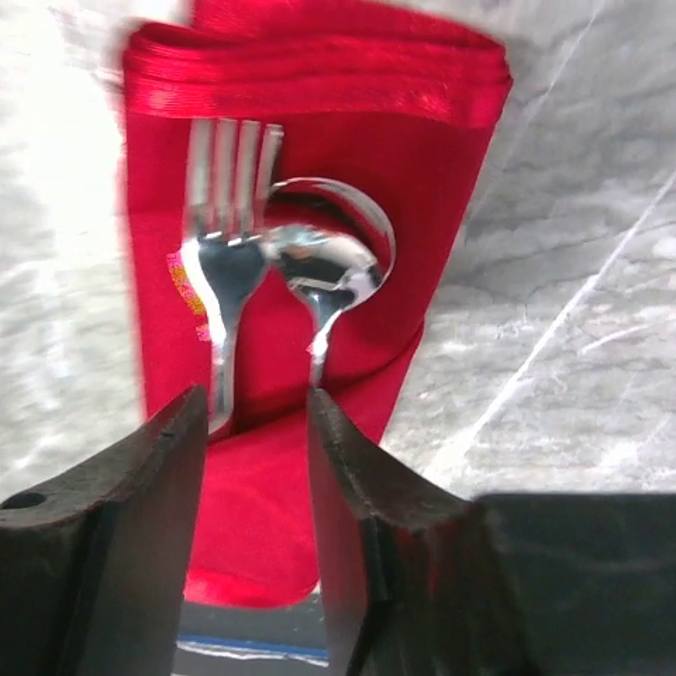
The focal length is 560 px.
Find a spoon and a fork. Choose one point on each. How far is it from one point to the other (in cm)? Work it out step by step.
Spoon: at (327, 266), depth ≈ 14.6 cm
Fork: at (227, 190), depth ≈ 13.9 cm
Offset in the image plane ≈ 3.2 cm
Depth offset = 14.6 - 13.9 = 0.7 cm
Distance = sqrt(offset in the image plane^2 + depth offset^2) = sqrt(3.2^2 + 0.7^2) = 3.3 cm
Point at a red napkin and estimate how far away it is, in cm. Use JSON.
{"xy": [386, 97], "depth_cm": 12.3}
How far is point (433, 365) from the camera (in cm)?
18.3
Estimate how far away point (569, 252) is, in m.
0.151
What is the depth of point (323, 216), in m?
0.140
